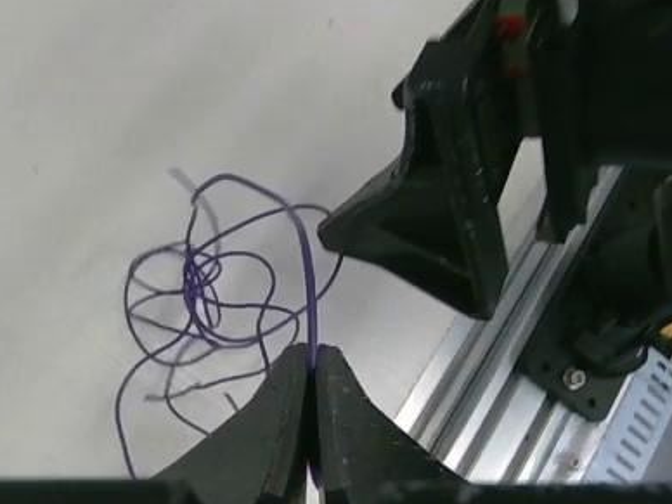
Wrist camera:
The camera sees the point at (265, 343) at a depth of 40.4 centimetres.
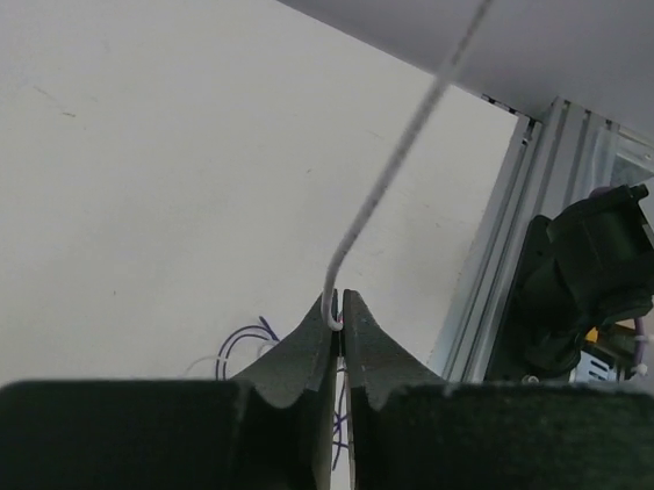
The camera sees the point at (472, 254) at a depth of 45.0 centimetres.
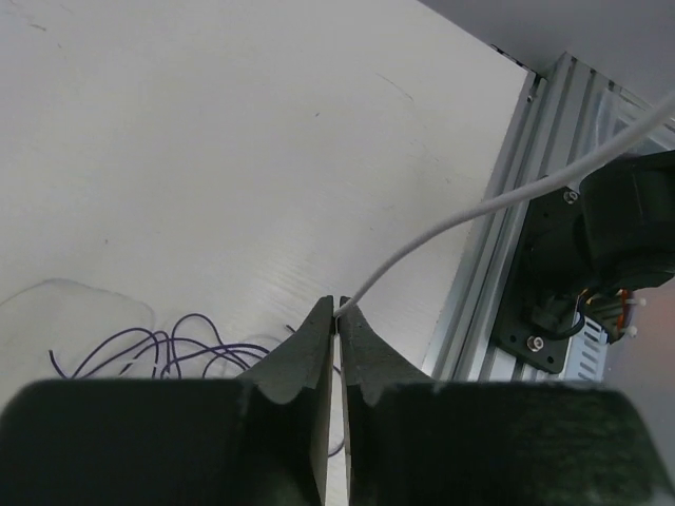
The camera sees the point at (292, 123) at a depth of 37.7 centimetres.
